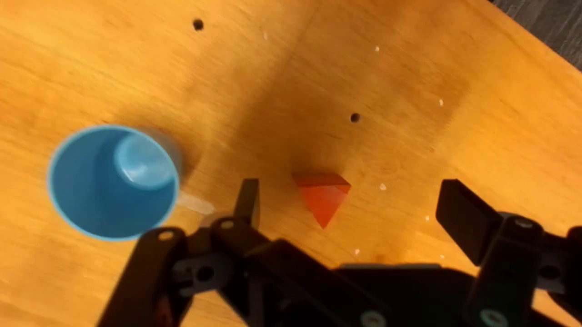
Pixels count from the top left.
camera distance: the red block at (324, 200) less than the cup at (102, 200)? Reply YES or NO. NO
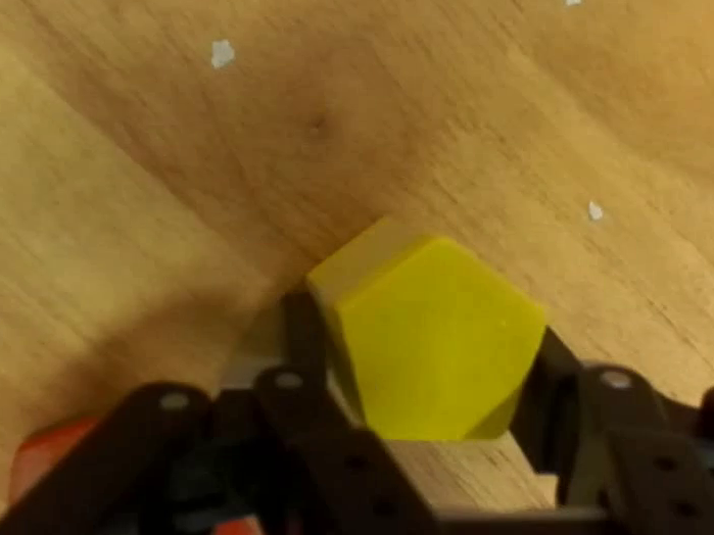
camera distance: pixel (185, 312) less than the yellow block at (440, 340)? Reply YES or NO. NO
